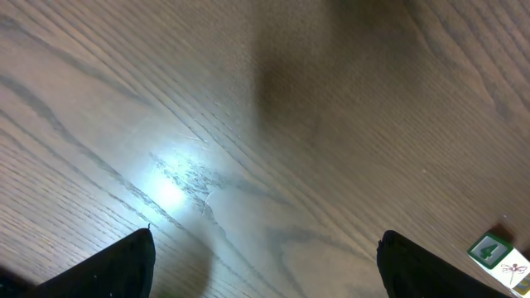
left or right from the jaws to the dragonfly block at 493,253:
right
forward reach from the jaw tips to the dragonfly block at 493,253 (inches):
4.3
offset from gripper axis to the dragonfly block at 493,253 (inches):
8.3 to the right, 4.8 down
